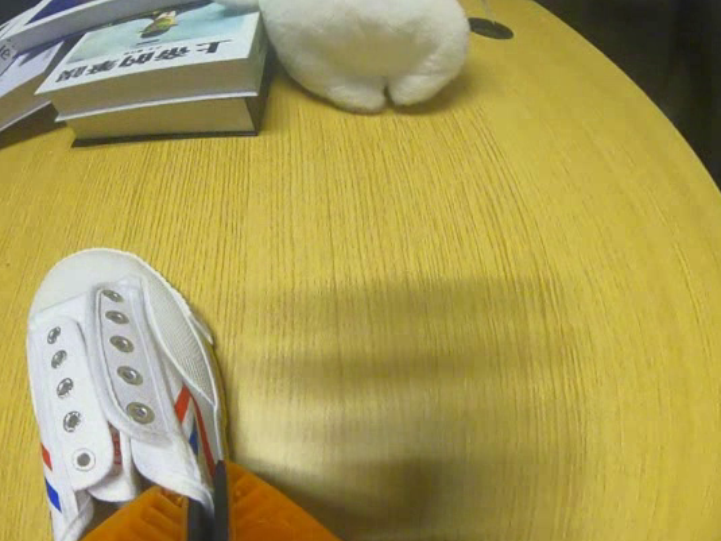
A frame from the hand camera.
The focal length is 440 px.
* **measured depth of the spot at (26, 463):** 6.5 inches
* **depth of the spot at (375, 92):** 12.1 inches
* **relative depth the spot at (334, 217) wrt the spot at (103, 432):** 6.1 inches
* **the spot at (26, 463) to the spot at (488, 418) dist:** 9.6 inches
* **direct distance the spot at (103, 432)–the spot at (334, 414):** 4.4 inches
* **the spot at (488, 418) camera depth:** 7.9 inches
